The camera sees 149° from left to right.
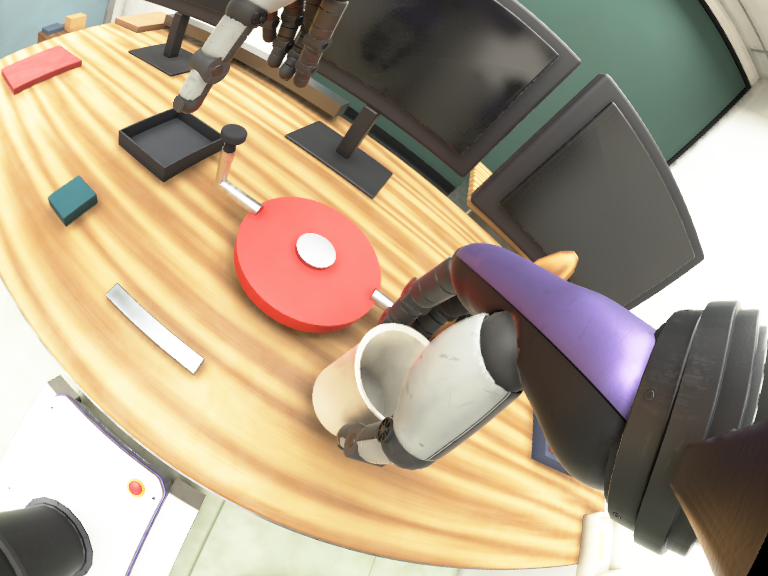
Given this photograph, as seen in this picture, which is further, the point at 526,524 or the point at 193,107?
the point at 526,524

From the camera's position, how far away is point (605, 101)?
1.031 ft

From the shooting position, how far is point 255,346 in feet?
1.032

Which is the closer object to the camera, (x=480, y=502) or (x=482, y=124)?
(x=480, y=502)

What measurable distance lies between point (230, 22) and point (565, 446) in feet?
1.120

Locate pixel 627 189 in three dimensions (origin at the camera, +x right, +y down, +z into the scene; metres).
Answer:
(0.436, -0.177, 0.384)

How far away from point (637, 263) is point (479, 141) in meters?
0.420

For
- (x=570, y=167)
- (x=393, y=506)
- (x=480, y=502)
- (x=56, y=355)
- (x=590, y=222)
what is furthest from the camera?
(x=590, y=222)

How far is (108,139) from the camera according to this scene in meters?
0.297

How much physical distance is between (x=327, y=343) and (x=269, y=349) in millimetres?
78

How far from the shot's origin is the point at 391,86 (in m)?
0.476

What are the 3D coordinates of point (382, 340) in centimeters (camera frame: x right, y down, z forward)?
(-0.1, 5.2, 29.0)

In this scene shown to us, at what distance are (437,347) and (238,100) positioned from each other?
0.713 meters

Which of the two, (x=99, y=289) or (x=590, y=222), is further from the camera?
(x=590, y=222)

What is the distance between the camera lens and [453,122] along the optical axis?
49.3 centimetres

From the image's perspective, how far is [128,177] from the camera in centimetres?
30.1

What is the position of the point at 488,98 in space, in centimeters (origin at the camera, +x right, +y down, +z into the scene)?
(19.1, -34.6, 44.1)

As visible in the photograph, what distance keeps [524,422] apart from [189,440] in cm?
57.1

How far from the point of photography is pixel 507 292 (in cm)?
13.0

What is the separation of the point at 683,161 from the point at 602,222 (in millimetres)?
1643

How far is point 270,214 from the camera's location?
373 mm

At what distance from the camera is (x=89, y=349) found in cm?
19.2

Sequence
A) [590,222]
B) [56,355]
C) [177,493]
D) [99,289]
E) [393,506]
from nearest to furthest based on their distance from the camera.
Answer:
[56,355] < [99,289] < [393,506] < [590,222] < [177,493]
